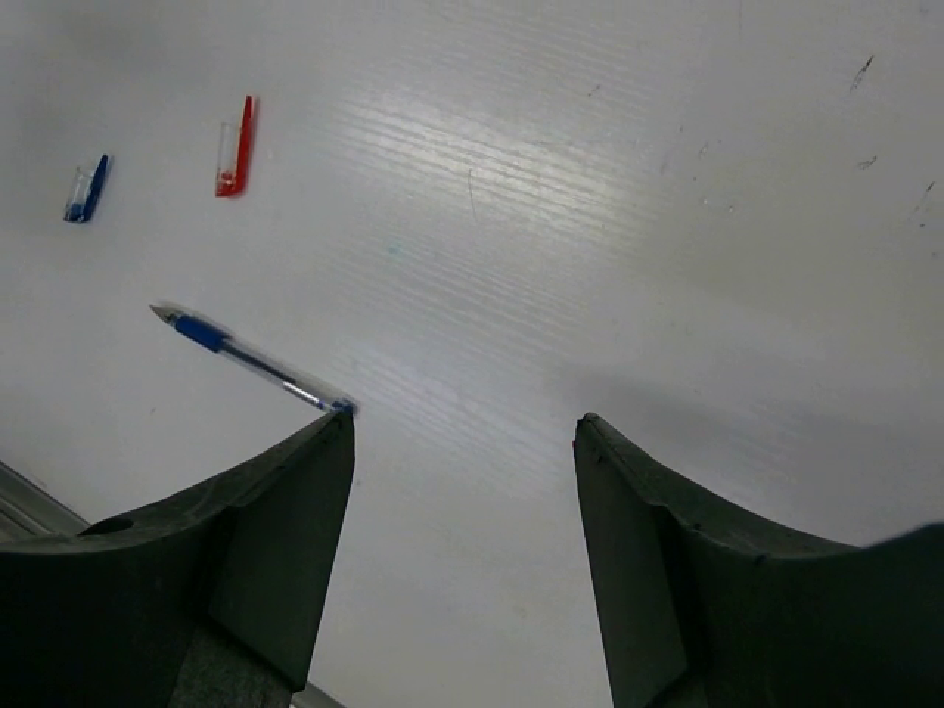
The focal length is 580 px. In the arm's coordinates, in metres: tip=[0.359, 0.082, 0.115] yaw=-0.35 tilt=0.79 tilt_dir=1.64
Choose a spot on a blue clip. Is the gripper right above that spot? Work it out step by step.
Blue clip: pixel (86, 185)
Going straight down, the gripper lands at: (564, 358)
Error right in the image ~ -0.280 m
Error up in the image ~ 0.081 m
Image right, in the arm's axes = (cos(yaw), sin(yaw)) = (cos(-0.35), sin(-0.35)) = (0.939, -0.343)
Image up, in the arm's axes = (-sin(yaw), cos(yaw)) = (0.343, 0.939)
Move = error right * image right + error up * image up = -0.280 * (0.939, -0.343) + 0.081 * (0.343, 0.939) = (-0.235, 0.172) m
New position = tip + move = (0.359, 0.082) + (-0.235, 0.172) = (0.124, 0.254) m
Length of the move = sqrt((-0.235)**2 + 0.172**2) = 0.291 m
Lined up (within 0.02 m)? 0.291 >= 0.02, so no
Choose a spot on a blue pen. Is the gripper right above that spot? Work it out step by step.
Blue pen: pixel (208, 335)
Going straight down, the gripper lands at: (564, 358)
Error right in the image ~ -0.191 m
Error up in the image ~ -0.001 m
Image right, in the arm's axes = (cos(yaw), sin(yaw)) = (cos(-0.35), sin(-0.35)) = (0.939, -0.343)
Image up, in the arm's axes = (-sin(yaw), cos(yaw)) = (0.343, 0.939)
Move = error right * image right + error up * image up = -0.191 * (0.939, -0.343) + (-0.001) * (0.343, 0.939) = (-0.180, 0.065) m
New position = tip + move = (0.359, 0.082) + (-0.180, 0.065) = (0.179, 0.147) m
Length of the move = sqrt((-0.180)**2 + 0.065**2) = 0.191 m
Lined up (within 0.02 m)? 0.191 >= 0.02, so no
